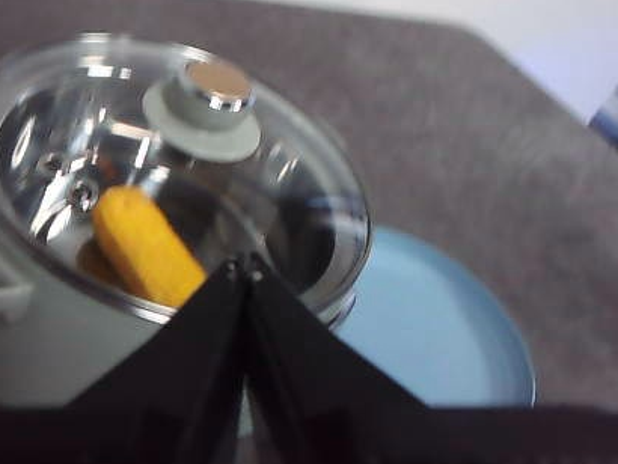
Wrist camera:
Input: I wonder which is closer to the gripper fingertips, the corn at (145, 244) or the steamer at (38, 296).
Output: The steamer
